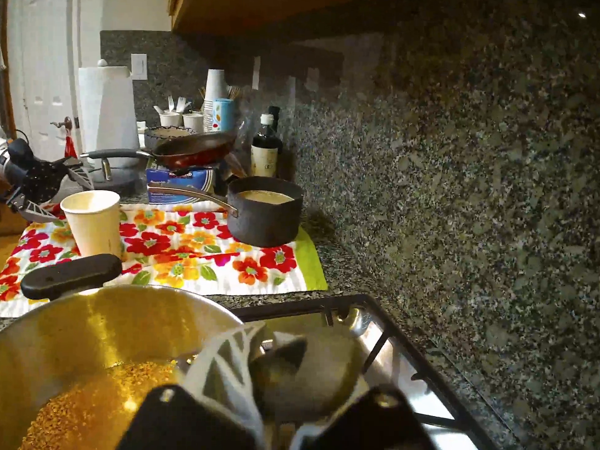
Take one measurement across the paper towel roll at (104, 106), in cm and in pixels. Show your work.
Real size ≈ 14.8 cm
Edge pixels: (80, 109), (134, 103)
Size in pixels = √((134 − 80)² + (109 − 103)²) = 54 px
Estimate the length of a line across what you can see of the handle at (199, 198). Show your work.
Real size ≈ 16.4 cm
Edge pixels: (148, 183), (237, 209)
Size in pixels = √((237 − 148)² + (209 − 183)²) = 93 px
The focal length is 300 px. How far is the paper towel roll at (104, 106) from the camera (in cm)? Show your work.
Depth = focal length × real size / size in pixels = 300 × 14.8 / 54 = 82.2 cm
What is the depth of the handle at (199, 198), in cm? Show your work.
Depth = focal length × real size / size in pixels = 300 × 16.4 / 93 = 52.9 cm
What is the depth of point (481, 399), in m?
0.325
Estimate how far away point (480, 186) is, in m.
0.317
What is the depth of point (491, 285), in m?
0.314
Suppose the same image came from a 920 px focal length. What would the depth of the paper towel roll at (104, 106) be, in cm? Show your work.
Depth = focal length × real size / size in pixels = 920 × 14.8 / 54 = 252.1 cm
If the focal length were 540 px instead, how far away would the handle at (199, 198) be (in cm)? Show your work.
Depth = focal length × real size / size in pixels = 540 × 16.4 / 93 = 95.2 cm
